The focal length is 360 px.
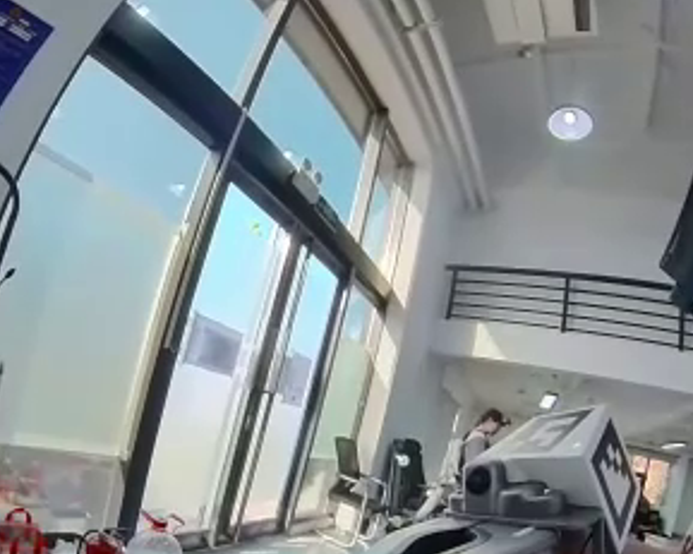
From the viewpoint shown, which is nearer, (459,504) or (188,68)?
(459,504)

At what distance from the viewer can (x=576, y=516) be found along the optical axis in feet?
0.48

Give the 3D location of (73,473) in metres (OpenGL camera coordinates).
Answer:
(-1.173, -0.784, -1.112)

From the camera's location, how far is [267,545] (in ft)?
6.70

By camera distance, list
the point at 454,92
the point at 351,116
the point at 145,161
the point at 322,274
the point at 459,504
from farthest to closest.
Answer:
the point at 454,92 → the point at 351,116 → the point at 322,274 → the point at 145,161 → the point at 459,504

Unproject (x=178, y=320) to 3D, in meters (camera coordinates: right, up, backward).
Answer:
(-0.748, -0.167, -1.517)

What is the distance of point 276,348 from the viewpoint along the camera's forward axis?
2074 mm

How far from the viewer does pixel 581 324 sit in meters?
3.53

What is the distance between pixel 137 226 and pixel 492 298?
3.48m

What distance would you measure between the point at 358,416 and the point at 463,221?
2.50 m

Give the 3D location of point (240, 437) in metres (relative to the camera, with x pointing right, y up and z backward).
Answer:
(-0.609, -0.925, -1.903)

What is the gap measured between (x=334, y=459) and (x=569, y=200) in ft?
12.48

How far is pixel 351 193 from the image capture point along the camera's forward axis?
112.15 inches

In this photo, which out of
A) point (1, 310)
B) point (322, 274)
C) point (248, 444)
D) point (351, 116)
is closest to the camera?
point (1, 310)

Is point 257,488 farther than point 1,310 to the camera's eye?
Yes

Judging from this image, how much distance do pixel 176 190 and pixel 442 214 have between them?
9.256 ft

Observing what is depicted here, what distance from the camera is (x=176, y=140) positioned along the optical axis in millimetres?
1440

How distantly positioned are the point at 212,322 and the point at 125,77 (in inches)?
44.60

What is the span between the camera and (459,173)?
4.06m

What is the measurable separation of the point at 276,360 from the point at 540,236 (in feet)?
11.02

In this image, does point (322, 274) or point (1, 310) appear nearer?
point (1, 310)

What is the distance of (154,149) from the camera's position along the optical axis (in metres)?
1.37

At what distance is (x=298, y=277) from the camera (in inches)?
85.46
